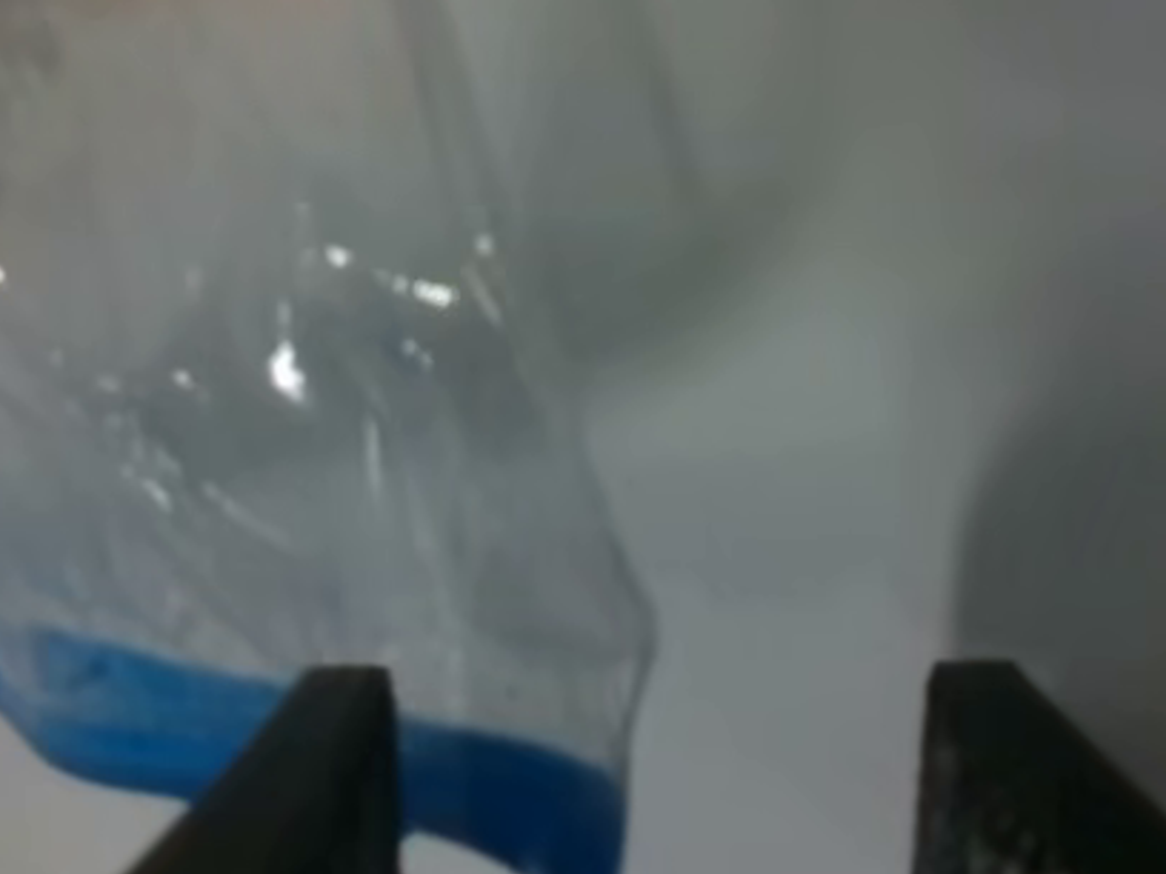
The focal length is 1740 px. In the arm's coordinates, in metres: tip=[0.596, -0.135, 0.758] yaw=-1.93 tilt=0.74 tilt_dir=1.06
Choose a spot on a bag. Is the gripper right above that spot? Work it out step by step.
Bag: at (218, 195)
Spot straight below the gripper: (806, 671)
Gap right in the picture ≈ -0.077 m
Gap up in the picture ≈ 0.026 m
Picture right, in the arm's axes = (cos(yaw), sin(yaw)) = (cos(-1.93), sin(-1.93)) = (-0.352, -0.936)
Picture up, in the arm's axes = (-sin(yaw), cos(yaw)) = (0.936, -0.352)
Move = gap right · picture right + gap up · picture up = -0.077 · (-0.352, -0.936) + 0.026 · (0.936, -0.352) = (0.051, 0.063) m
Target = tip + move = (0.596, -0.135) + (0.051, 0.063) = (0.647, -0.072) m
Distance to move = √(0.051² + 0.063²) = 0.081 m
Lined up (within 0.02 m)? 0.081 ≥ 0.02, so no
